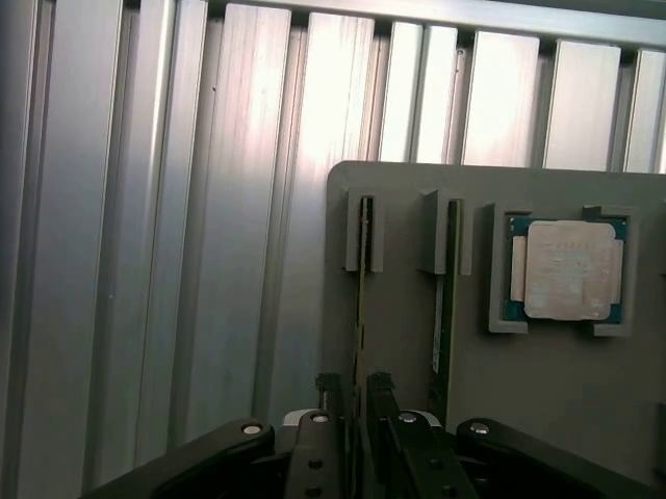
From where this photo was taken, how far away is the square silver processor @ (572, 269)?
176 mm
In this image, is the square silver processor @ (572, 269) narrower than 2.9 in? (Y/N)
Y
